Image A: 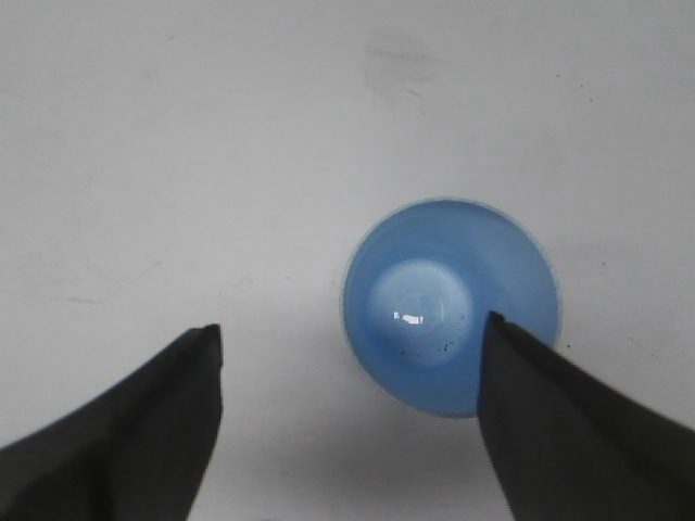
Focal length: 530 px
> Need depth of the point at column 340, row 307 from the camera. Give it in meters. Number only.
0.262
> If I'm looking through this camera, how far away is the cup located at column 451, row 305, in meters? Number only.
0.260
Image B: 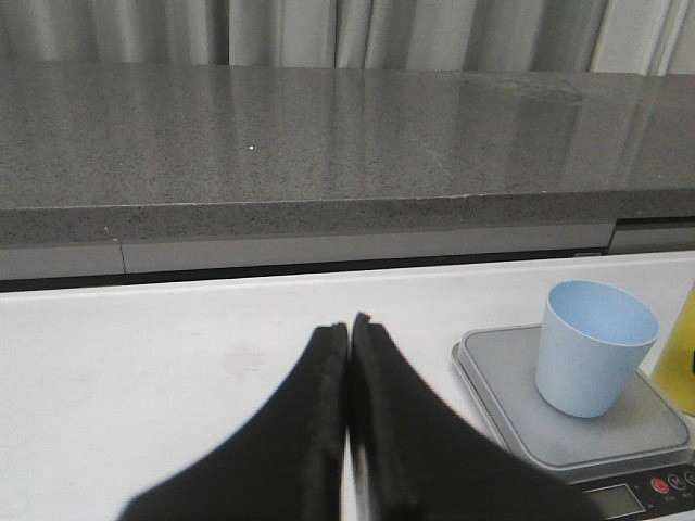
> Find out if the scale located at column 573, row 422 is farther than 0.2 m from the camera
yes
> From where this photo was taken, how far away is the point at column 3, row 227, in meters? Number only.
0.513
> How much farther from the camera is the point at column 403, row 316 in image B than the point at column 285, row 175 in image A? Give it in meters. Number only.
0.282
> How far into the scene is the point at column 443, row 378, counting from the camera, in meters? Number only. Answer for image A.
0.238
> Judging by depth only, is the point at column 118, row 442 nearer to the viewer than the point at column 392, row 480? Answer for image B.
no
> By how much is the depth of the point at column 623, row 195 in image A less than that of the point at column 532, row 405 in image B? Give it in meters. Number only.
0.135
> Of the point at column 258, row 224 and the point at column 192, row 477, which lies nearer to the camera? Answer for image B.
point at column 192, row 477
